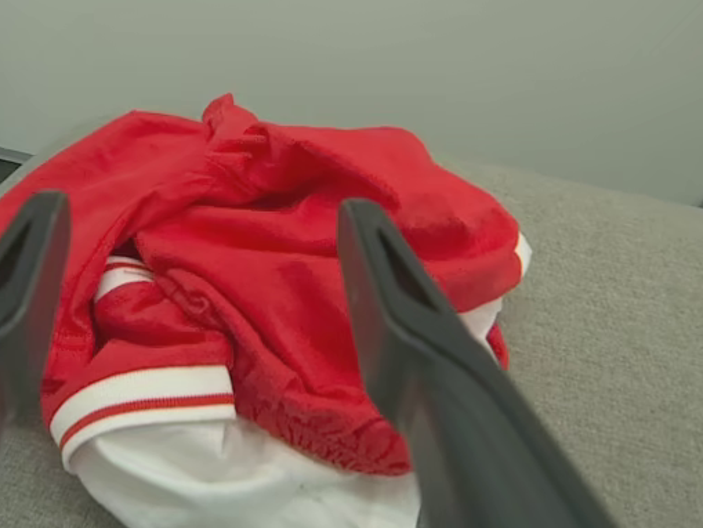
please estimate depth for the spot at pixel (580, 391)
Approx. 31.6 cm
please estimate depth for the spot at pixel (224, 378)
Approx. 21.0 cm
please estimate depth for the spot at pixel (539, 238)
Approx. 40.7 cm
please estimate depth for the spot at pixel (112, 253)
Approx. 23.9 cm
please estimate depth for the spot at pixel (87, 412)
Approx. 19.6 cm
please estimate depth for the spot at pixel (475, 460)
Approx. 7.3 cm
